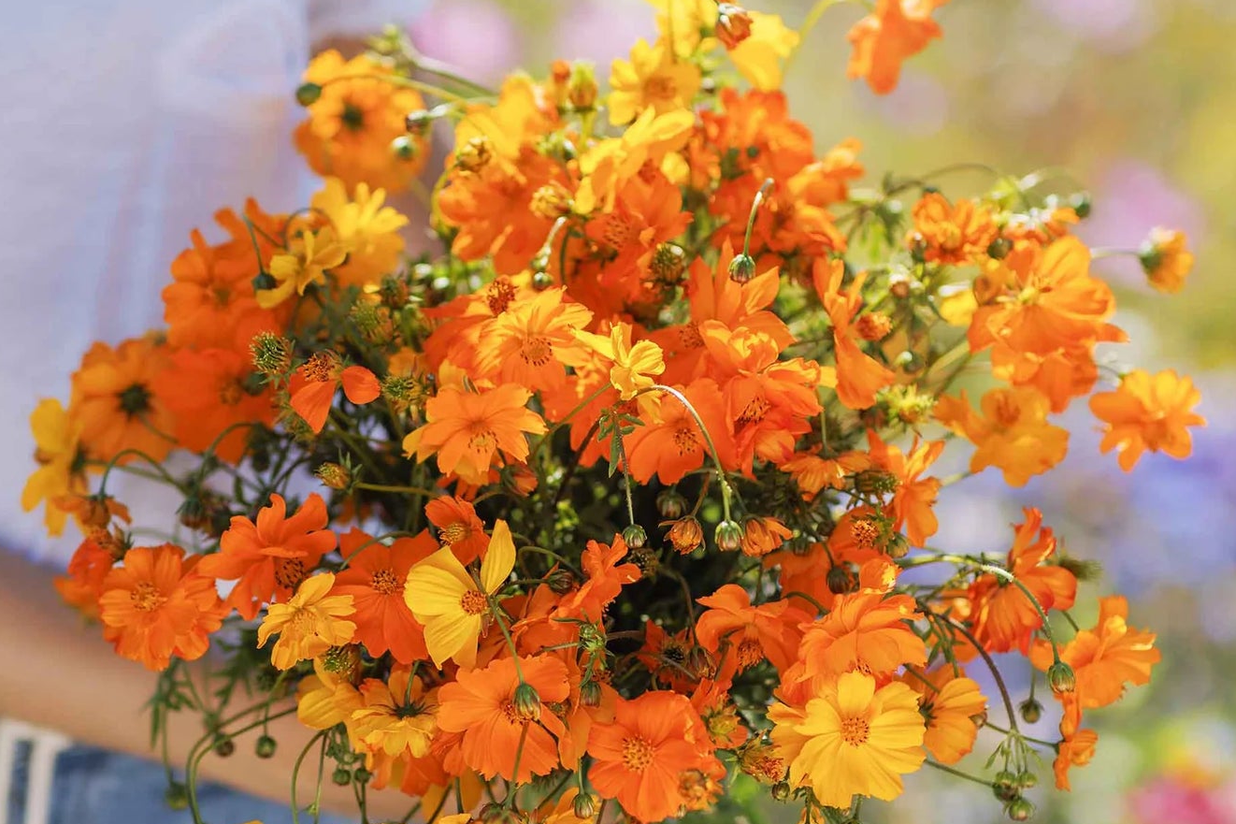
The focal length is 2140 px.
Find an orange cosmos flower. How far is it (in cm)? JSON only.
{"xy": [852, 739], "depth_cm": 70.5}
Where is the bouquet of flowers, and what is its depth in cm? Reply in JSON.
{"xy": [608, 486], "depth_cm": 81.2}
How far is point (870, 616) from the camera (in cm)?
70.4
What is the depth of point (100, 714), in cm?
94.2
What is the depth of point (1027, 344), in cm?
77.8
